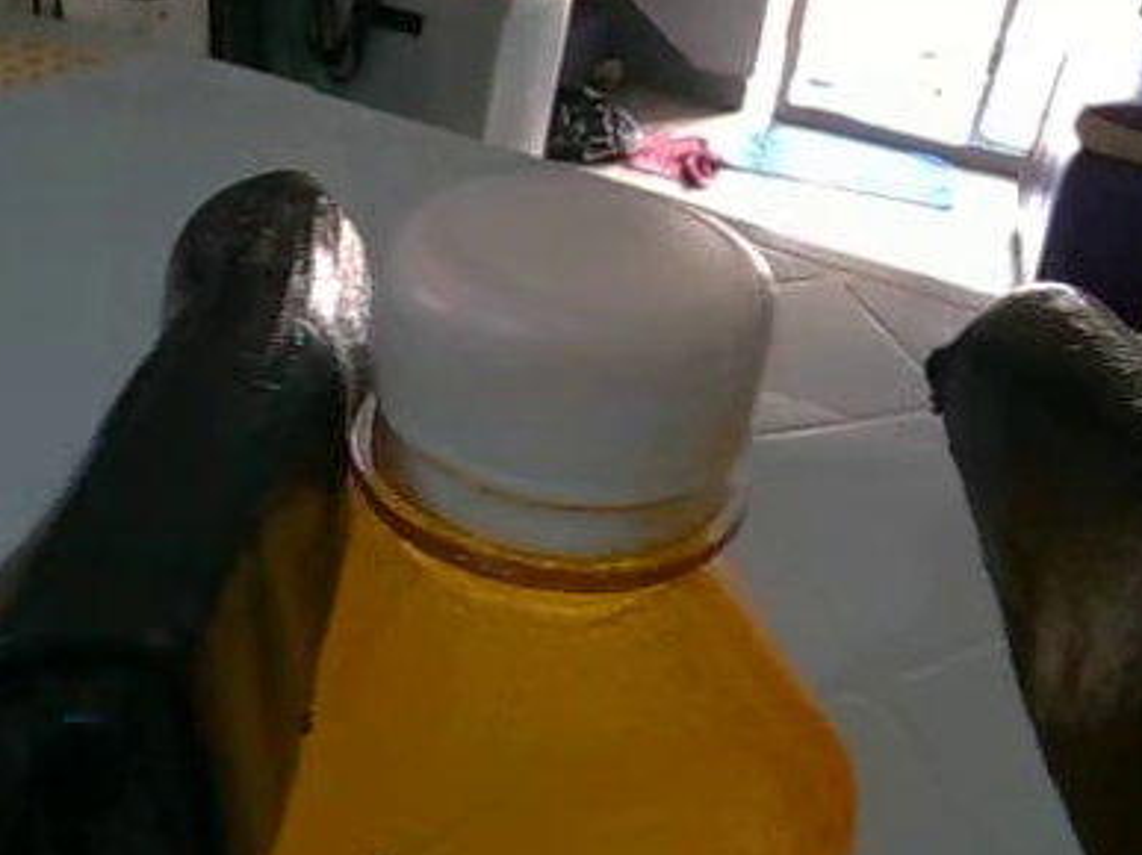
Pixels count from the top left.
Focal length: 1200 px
### the white cap near x=573, y=325, width
Report lengths in cm. Answer in JSON.
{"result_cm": 2.6}

### Estimate, in the real 3D scene, the distance from the orange bottle near x=573, y=797 to the white cap near x=573, y=325. Report lengths in cm. Answer in JSON.
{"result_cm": 4.2}

### How far away does the white cap near x=573, y=325 sit from the point where this was shot? Report lengths in cm. Answer in JSON.
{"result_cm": 7.5}

